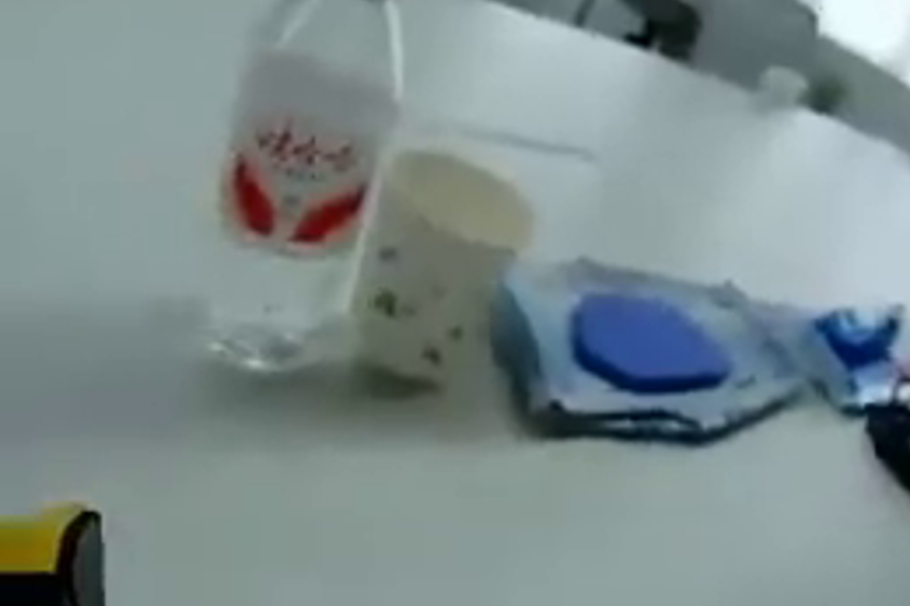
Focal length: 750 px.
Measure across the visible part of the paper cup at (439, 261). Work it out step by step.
True size ≈ 9.8 cm
Endpoints: (402, 375), (471, 166)
Apparent size = sqrt((471 - 402)^2 + (375 - 166)^2) = 220 px
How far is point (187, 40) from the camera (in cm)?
55.9
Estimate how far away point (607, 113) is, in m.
0.852
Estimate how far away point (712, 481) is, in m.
0.321
